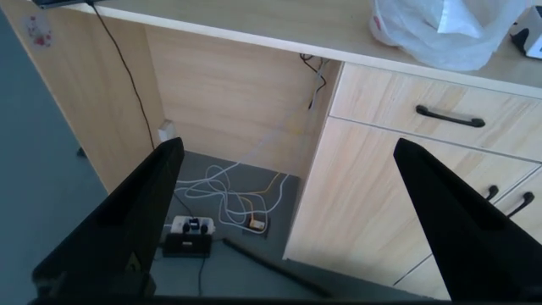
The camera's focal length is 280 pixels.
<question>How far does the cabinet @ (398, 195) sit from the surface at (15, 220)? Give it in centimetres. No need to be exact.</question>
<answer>approx 156 centimetres</answer>
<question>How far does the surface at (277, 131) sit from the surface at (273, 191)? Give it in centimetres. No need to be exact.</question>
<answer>approx 31 centimetres</answer>
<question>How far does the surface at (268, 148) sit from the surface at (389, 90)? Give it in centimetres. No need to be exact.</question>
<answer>approx 88 centimetres</answer>
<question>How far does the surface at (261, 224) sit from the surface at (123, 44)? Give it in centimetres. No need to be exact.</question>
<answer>approx 90 centimetres</answer>
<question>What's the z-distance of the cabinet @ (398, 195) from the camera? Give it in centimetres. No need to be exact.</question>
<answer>75 centimetres, roughly.</answer>
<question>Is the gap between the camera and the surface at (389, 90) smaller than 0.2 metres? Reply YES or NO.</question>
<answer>NO.</answer>
